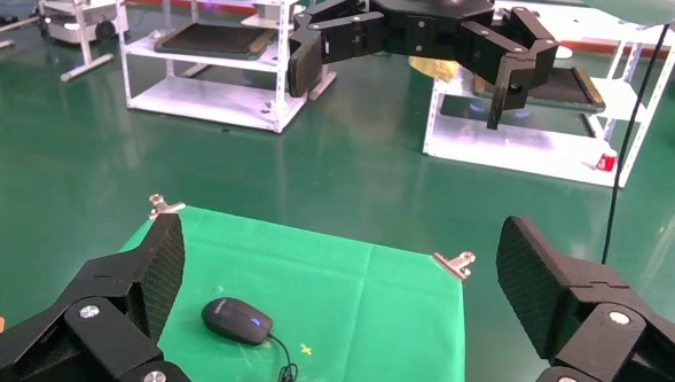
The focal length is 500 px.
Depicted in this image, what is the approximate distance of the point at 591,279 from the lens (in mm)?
125

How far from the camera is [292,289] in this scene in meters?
0.777

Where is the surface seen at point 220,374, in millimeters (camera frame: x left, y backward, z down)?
(152, -635, 238)

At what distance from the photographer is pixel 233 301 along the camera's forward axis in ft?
2.272

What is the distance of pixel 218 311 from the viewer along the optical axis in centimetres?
67.2

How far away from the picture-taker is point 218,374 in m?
0.634

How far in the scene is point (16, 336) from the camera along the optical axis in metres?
0.096

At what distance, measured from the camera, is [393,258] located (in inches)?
34.11

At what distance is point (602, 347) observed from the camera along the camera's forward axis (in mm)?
98

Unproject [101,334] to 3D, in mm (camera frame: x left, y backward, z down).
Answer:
(47, -96, 28)

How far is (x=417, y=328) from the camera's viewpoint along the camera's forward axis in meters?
0.735
